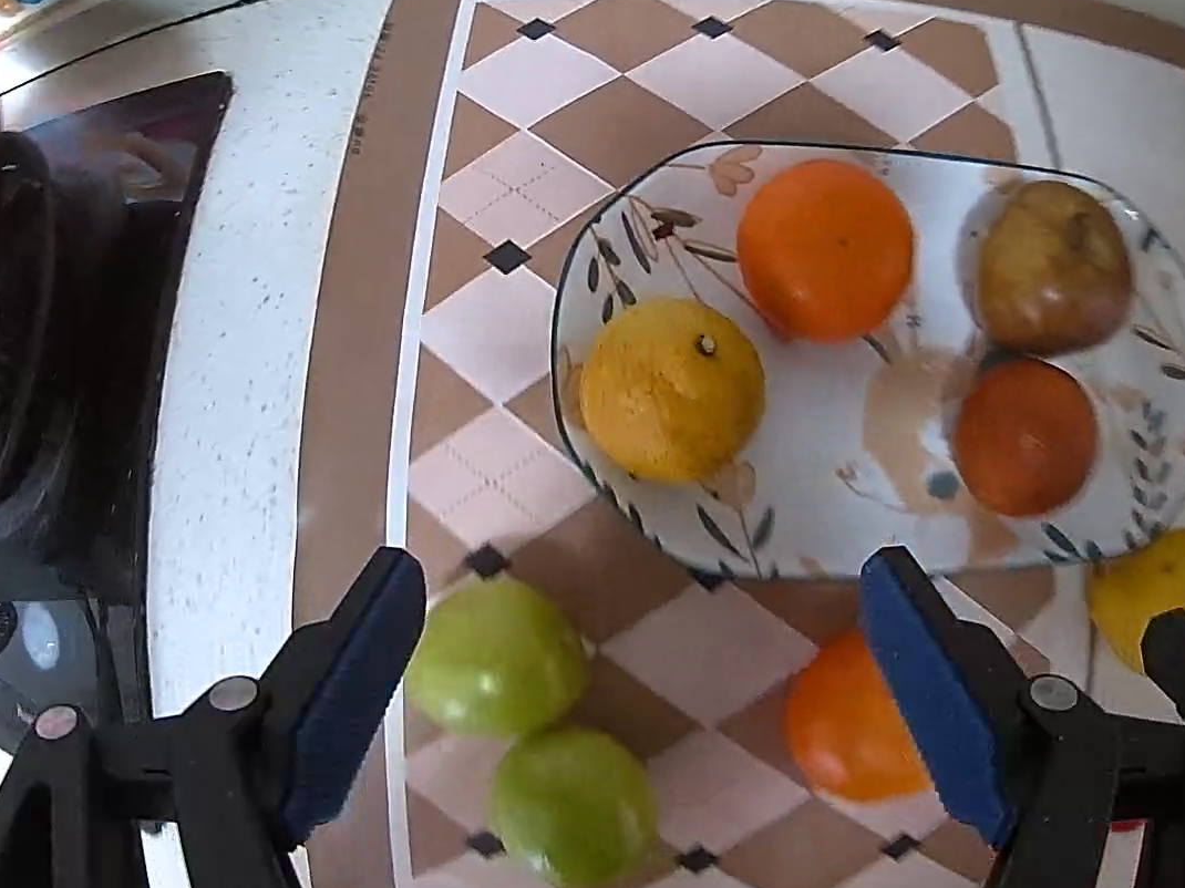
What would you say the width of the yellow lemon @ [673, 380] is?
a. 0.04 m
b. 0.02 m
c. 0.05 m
c

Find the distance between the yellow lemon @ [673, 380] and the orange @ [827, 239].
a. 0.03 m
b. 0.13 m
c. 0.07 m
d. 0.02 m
c

